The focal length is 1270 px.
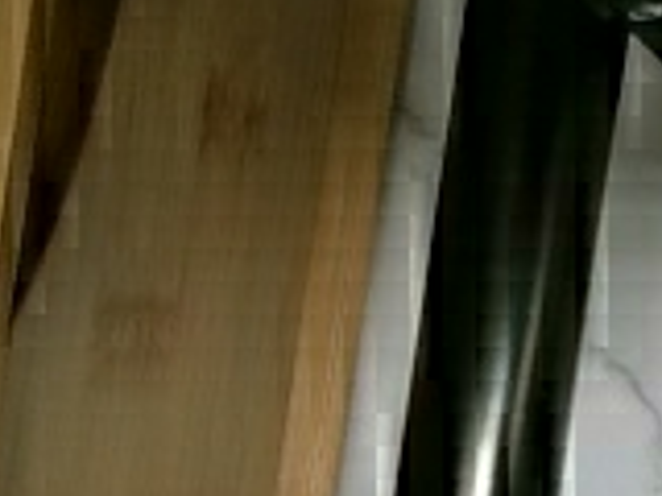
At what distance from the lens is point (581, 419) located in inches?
8.81

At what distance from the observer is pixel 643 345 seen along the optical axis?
0.221 m

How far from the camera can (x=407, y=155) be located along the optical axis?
23.2cm

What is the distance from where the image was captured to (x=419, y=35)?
23.4 centimetres

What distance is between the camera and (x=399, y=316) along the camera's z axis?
227 mm

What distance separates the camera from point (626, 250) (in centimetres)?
22.4
